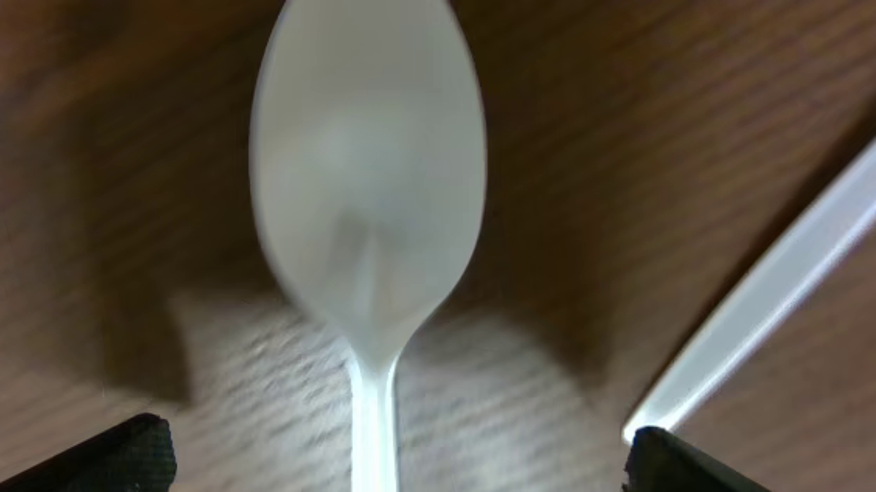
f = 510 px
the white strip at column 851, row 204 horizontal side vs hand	right
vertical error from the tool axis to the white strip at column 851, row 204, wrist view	up 45 mm
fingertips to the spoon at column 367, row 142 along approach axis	16 mm
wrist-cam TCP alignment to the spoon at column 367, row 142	left 5 mm, then up 56 mm
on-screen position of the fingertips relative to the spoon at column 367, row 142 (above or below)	below
